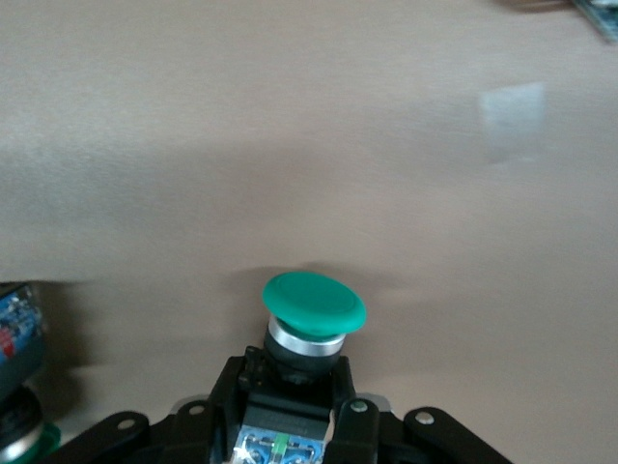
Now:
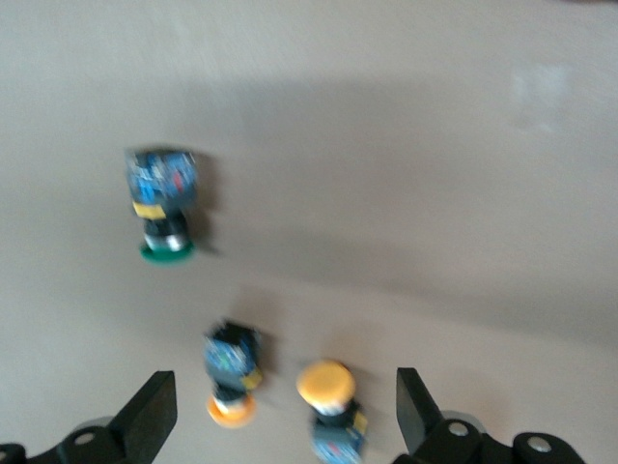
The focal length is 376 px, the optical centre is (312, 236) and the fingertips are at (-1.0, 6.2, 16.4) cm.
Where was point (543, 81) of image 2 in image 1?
[510, 104]
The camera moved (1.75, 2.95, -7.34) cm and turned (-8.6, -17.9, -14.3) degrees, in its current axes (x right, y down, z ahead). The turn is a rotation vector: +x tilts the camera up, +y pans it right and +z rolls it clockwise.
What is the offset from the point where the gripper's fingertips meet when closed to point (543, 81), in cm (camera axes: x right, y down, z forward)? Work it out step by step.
Same point in image 1: (510, 104)
Lens distortion: small
With the camera's turn undone = (510, 104) rotated by (8.6, 17.9, 14.3) degrees = (769, 79)
Parallax in x = 769 - 543 = 226 px
Pixels from centre = 769 - 312 = 457 px
Depth = (focal length · move right - pixels from centre · move ahead) / parallax = (376 · 1.75 - 457 · (-7.34)) / 226 = (658 - (-3354.38)) / 226 = 4012.38 / 226 = 17.8 cm
Right of the camera ≈ 11.1 cm
Down from the camera ≈ -7.4 cm
Offset = (right, down, depth) - fingertips = (11.1, -7.4, 17.8) - (-1.0, 6.2, 16.4) = (12.1, -13.6, 1.4) cm
Between the fingers? no
